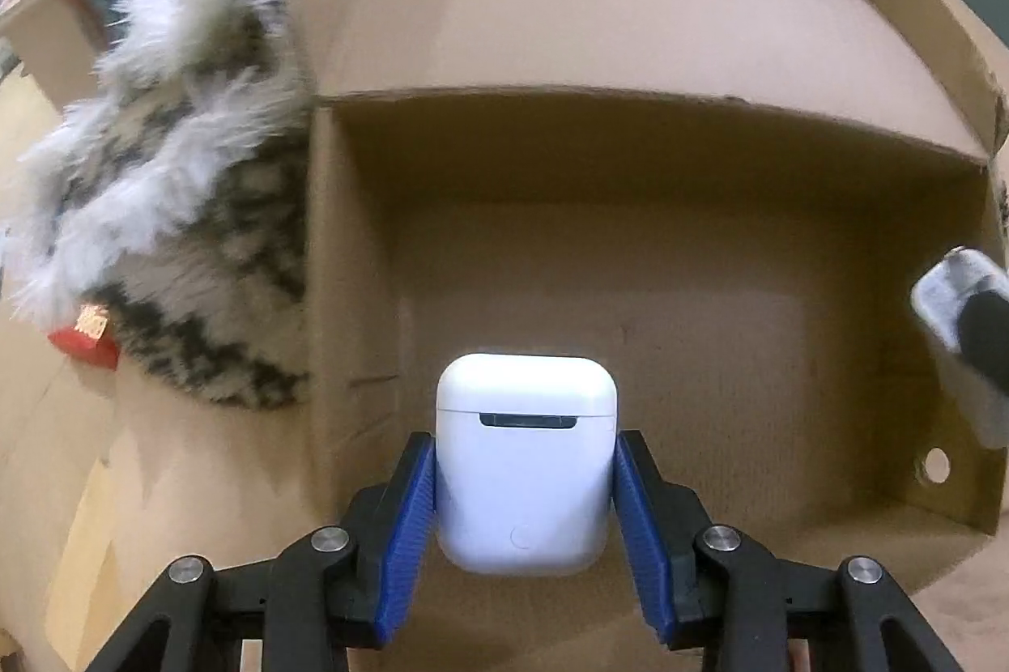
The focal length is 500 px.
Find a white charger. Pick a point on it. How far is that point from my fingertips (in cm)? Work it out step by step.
Where the fingertips would meet: pixel (523, 441), depth: about 13.1 cm
White charger: pixel (522, 425), depth: about 10.5 cm
Forward = object depth - fingertip depth = 10.5 - 13.1 = -2.6 cm
Right of the fingertips: about 0.0 cm
Down from the fingertips: about -1.1 cm
Total distance = sqrt(forward^2 + right^2 + down^2) = sqrt((-2.6)^2 + 0.0^2 + (-1.1)^2) = 2.8 cm
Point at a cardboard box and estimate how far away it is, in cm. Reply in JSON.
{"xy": [581, 133], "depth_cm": 15.5}
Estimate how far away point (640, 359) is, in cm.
22.9
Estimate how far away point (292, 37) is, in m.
0.111
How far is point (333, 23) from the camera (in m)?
0.131
